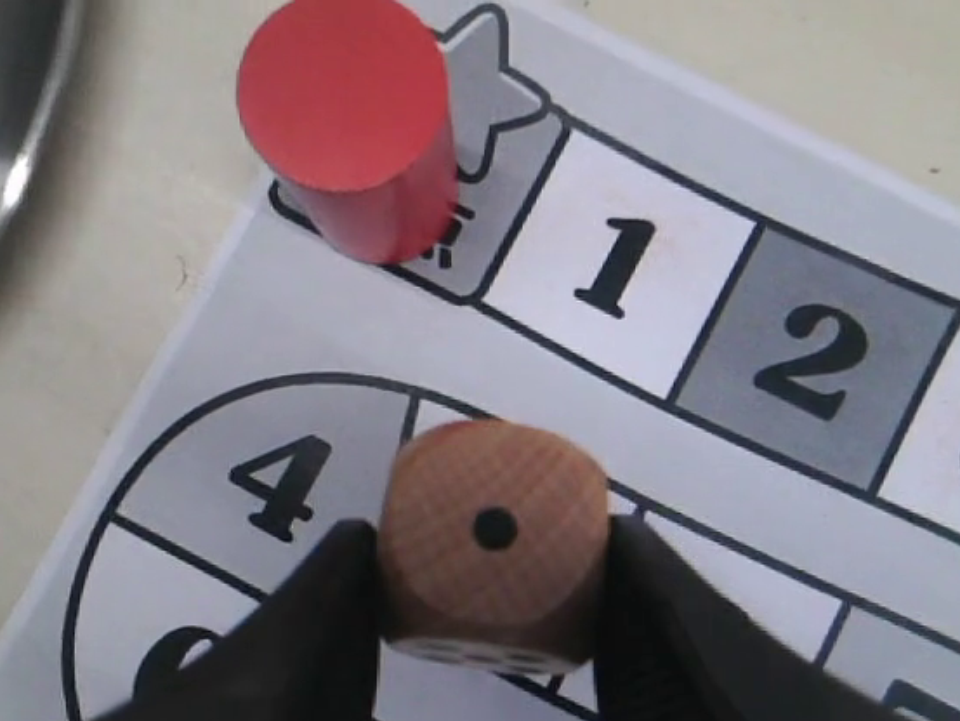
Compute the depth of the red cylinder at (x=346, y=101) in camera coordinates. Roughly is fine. 14 cm
